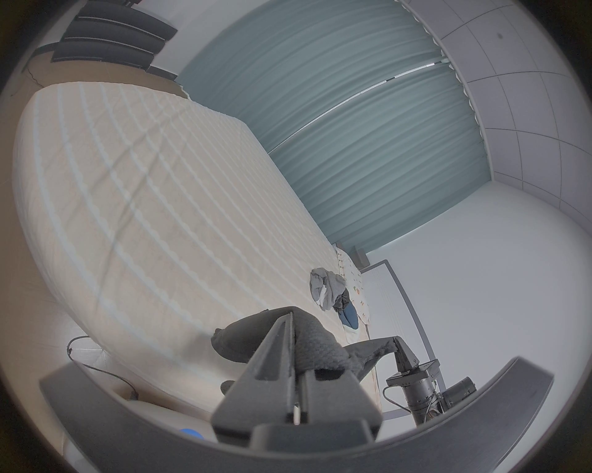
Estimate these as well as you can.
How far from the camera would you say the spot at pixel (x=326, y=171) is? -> 1.59 metres
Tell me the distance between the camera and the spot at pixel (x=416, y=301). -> 1.08 metres
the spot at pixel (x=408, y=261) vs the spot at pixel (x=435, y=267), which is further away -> the spot at pixel (x=408, y=261)
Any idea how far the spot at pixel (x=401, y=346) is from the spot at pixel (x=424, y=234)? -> 1.97 metres
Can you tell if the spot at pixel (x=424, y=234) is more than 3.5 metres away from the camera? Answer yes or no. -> no
